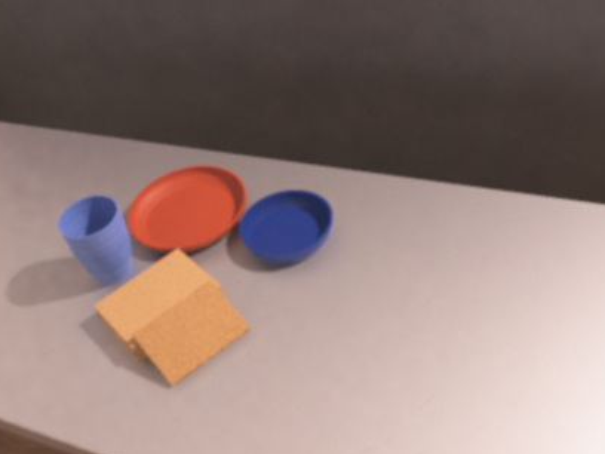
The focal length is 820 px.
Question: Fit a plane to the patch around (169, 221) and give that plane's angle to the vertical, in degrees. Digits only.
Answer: 90

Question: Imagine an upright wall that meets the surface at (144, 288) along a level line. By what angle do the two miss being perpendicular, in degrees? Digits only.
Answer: 0

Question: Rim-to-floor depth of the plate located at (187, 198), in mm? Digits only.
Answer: 20

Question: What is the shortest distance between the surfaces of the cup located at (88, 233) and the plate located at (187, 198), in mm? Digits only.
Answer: 15

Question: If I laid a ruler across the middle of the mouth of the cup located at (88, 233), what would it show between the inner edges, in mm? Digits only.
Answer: 80

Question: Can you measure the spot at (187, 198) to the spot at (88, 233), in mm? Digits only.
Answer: 165

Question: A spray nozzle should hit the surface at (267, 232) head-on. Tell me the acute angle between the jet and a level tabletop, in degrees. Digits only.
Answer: 90

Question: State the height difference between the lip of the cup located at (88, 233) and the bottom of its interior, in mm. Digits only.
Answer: 96

